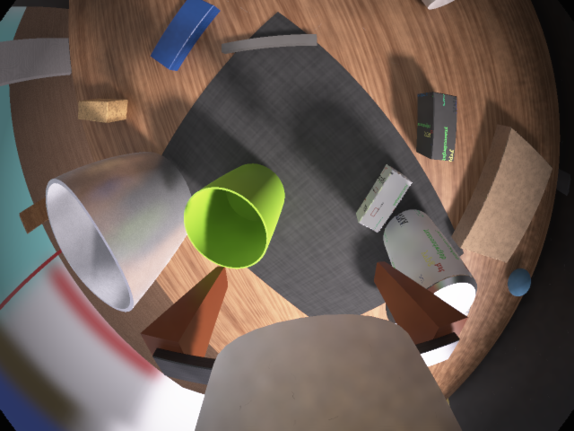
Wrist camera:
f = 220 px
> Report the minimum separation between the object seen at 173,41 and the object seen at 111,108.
7.8 centimeters.
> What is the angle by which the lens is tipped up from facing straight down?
28 degrees.
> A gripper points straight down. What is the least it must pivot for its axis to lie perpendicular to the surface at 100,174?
88 degrees.
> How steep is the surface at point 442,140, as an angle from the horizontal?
0 degrees.
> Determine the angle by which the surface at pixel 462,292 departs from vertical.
90 degrees.
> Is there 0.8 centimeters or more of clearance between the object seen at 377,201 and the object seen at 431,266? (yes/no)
Yes.
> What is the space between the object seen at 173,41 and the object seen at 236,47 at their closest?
3.8 centimeters.
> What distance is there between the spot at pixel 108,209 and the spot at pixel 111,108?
16.9 centimeters.
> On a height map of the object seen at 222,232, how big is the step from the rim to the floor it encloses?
8.5 centimeters.
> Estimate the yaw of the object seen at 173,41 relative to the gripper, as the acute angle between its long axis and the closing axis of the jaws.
48 degrees.
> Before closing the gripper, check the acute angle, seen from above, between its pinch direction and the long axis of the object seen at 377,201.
65 degrees.
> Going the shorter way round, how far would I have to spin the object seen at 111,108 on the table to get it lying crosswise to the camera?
15 degrees.
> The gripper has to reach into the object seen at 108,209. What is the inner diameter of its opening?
16.0 centimeters.
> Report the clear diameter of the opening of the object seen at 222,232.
7.5 centimeters.
